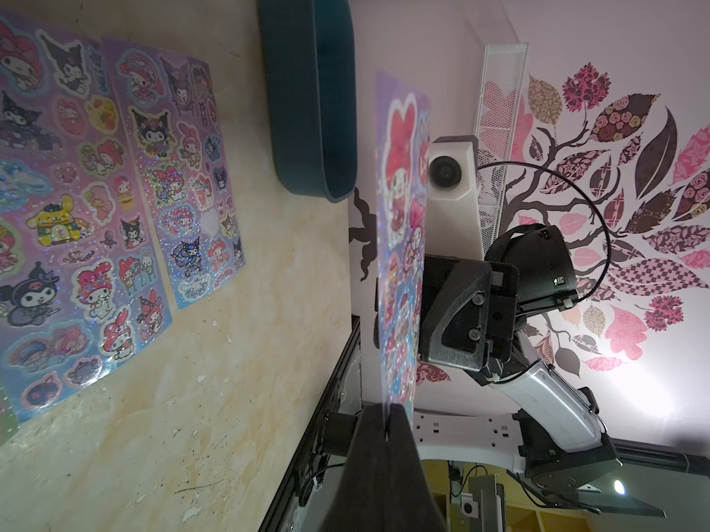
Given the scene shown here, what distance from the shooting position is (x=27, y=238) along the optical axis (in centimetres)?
14.9

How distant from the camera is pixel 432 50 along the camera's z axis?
0.61m

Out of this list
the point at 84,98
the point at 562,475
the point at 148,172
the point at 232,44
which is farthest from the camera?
the point at 562,475

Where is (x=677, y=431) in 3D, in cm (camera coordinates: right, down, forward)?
(84.9, 40.8, 72.8)

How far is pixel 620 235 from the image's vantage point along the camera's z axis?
62.6cm

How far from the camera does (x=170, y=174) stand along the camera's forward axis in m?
0.22

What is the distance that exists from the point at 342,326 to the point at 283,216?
368 mm

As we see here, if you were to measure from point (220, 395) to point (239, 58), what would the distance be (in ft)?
0.98

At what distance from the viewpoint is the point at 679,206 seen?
0.58 m

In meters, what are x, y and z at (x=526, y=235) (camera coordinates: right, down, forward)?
(0.154, -0.026, 0.253)

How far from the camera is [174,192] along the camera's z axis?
22.5 centimetres

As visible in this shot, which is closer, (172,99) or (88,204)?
(88,204)

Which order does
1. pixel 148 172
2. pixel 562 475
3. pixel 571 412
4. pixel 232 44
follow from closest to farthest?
pixel 148 172 < pixel 232 44 < pixel 571 412 < pixel 562 475

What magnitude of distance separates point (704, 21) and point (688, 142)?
202mm

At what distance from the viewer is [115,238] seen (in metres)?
0.19

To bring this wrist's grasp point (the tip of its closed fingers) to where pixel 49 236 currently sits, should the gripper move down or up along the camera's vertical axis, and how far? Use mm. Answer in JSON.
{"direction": "up", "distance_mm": 61}

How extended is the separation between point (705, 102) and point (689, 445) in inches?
31.59

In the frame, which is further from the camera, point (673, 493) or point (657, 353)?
point (673, 493)

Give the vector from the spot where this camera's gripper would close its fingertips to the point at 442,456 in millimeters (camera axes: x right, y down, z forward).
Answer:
(137, 243, 388)

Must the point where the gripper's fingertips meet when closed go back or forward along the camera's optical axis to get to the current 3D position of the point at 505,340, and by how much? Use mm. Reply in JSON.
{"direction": "forward", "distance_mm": 105}

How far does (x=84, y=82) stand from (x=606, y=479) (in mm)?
652

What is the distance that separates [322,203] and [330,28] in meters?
0.24

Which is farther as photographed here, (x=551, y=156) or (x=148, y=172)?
(x=551, y=156)

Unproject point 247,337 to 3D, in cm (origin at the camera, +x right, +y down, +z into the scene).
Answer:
(-11.3, 7.1, 33.4)

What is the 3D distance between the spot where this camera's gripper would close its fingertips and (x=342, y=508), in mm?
38

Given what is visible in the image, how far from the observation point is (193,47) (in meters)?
0.23

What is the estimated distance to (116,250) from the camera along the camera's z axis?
187 millimetres
